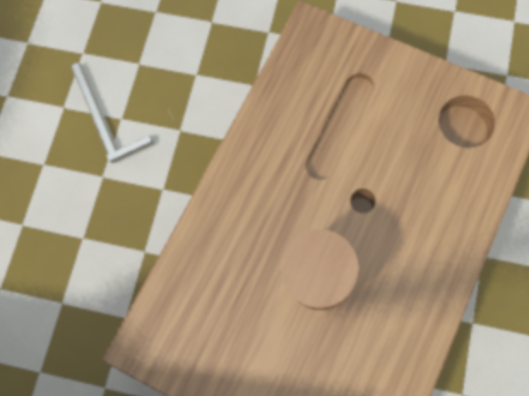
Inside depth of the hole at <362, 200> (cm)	1.4
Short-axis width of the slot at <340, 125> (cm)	1.0
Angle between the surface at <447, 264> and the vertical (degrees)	90
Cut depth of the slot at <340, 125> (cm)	0.4
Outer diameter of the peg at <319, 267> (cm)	2.1
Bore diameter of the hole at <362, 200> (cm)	0.8
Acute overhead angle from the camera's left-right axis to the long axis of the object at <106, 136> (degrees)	65
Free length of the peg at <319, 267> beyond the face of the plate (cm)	2.5
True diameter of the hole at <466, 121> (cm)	1.9
